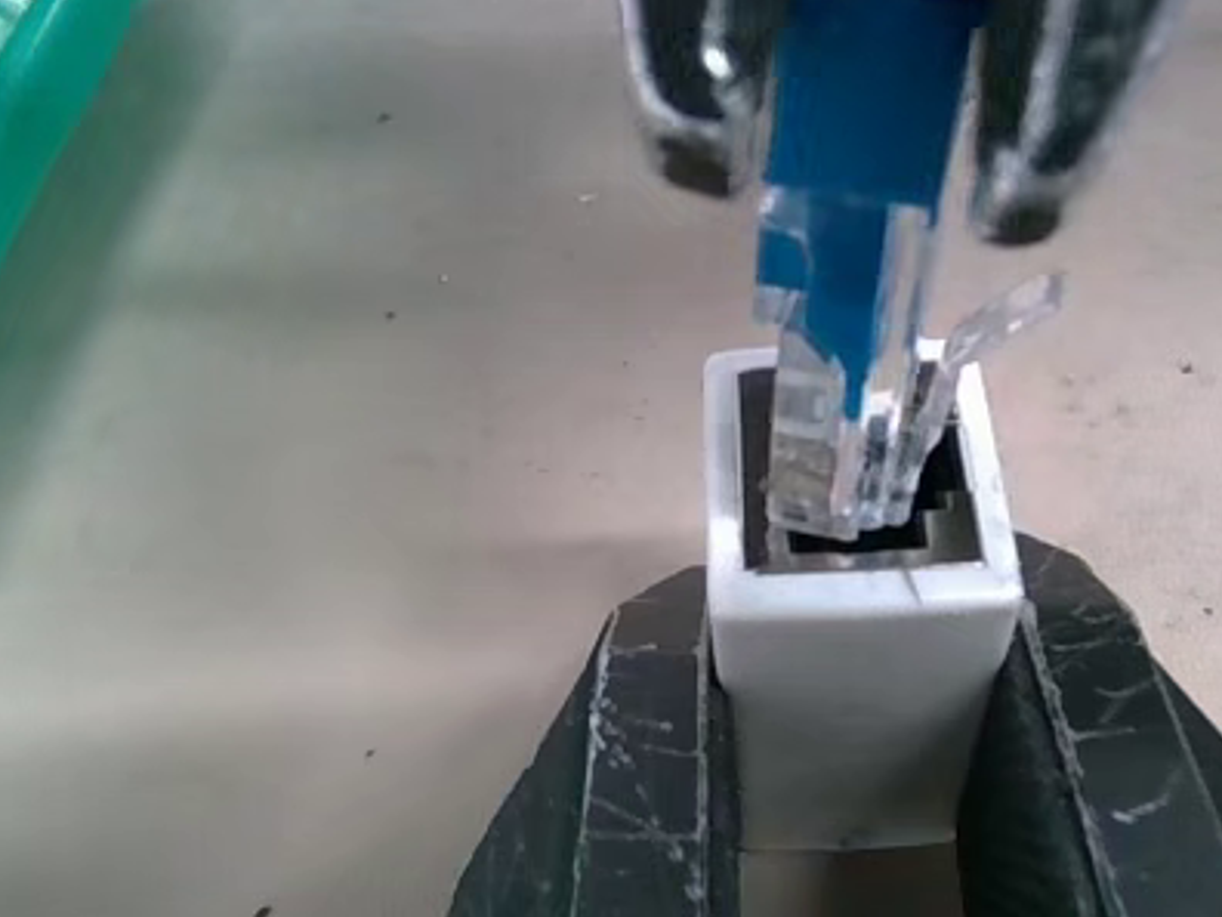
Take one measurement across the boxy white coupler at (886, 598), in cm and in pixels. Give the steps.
Real size: about 1.8 cm
Edges: (708, 598), (1022, 598)
Apparent size = 1022 - 708 = 314 px
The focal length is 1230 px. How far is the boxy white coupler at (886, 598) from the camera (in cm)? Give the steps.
Distance = focal length * real size / apparent size = 1230 * 1.8 / 314 = 7.1 cm
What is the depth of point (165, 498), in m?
0.111
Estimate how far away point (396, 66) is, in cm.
14.4
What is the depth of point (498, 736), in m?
0.095
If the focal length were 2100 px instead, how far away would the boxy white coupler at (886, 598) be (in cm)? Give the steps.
Distance = focal length * real size / apparent size = 2100 * 1.8 / 314 = 12.0 cm
